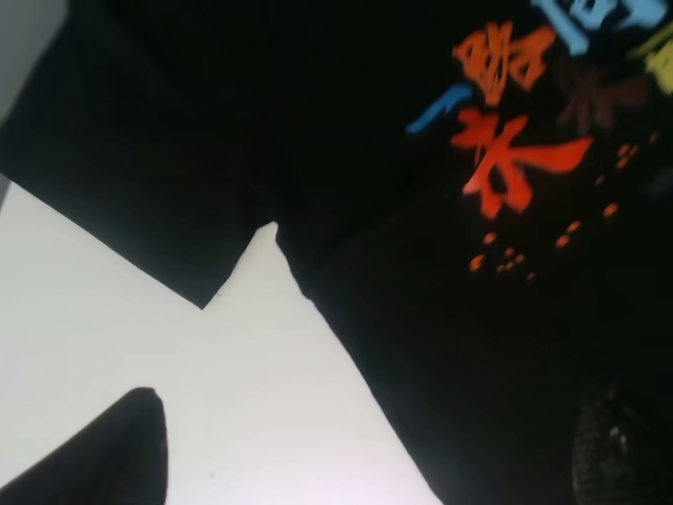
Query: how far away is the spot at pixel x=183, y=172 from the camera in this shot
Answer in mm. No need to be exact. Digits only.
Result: 357
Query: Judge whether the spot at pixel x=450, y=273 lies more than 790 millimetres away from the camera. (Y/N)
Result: N
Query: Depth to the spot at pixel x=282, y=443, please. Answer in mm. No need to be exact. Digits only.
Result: 352
